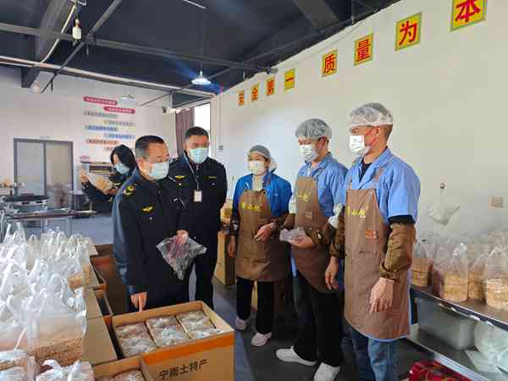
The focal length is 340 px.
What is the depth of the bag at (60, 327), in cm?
129.3
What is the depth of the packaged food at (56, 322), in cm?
129.3
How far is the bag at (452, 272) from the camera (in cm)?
204.2
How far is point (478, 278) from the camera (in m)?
1.860
